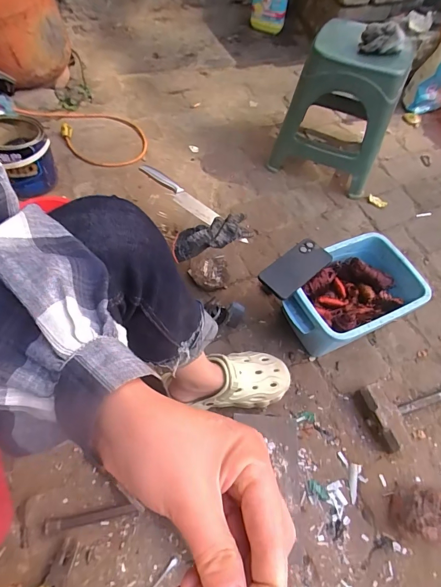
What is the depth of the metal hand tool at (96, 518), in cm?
60.7
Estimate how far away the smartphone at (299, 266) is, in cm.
71.7
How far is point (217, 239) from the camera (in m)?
0.70
